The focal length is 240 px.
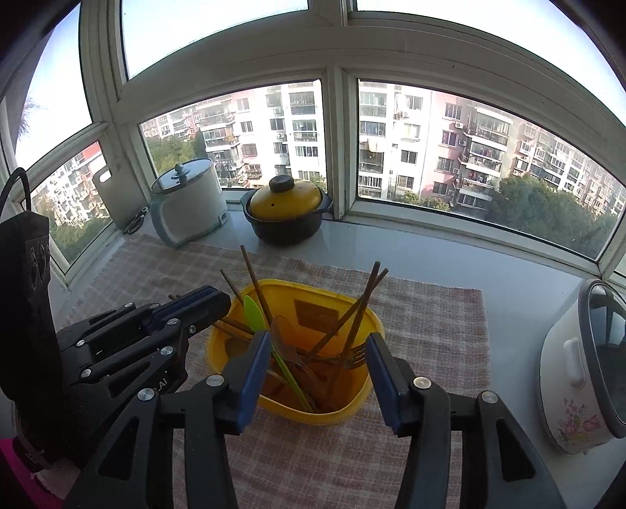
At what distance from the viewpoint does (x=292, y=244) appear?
487 mm

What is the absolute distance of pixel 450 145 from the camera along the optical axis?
0.382 meters

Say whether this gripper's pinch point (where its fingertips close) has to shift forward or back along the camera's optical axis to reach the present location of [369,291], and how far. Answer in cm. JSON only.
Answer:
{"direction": "forward", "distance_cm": 7.0}

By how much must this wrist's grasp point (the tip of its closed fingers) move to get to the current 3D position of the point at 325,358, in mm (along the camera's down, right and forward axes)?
(52, 10, 111)

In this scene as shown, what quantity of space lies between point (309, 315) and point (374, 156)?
0.382 metres

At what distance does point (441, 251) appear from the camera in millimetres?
454

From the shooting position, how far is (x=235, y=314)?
0.731 ft

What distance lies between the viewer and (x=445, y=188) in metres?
0.457

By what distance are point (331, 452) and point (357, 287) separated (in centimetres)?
26.1

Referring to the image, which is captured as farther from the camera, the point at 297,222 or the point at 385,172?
the point at 385,172

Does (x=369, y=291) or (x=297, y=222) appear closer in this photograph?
(x=369, y=291)

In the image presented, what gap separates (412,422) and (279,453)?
0.252m

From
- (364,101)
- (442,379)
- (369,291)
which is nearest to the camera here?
(369,291)

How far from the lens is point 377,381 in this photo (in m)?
0.092

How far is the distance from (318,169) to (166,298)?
1.435 feet

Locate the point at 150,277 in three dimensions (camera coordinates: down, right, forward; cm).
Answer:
(1.1, -37.2, 45.4)

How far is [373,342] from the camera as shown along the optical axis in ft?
0.347

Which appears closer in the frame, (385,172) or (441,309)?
(441,309)

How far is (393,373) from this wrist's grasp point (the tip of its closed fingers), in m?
0.054

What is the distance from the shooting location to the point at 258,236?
51.8 centimetres

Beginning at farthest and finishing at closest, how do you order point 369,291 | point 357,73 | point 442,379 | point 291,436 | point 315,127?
1. point 315,127
2. point 357,73
3. point 442,379
4. point 291,436
5. point 369,291

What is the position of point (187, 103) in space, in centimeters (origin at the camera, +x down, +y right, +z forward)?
(-43.1, -32.3, 43.5)

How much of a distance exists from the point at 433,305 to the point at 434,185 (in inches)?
10.88

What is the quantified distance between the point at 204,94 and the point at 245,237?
0.372 m

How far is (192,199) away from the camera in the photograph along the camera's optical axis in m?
0.463

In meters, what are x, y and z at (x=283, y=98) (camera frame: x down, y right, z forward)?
(-0.371, -0.066, 0.412)

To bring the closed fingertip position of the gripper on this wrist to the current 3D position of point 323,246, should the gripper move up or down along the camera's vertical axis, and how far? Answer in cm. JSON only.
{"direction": "up", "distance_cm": 8.8}
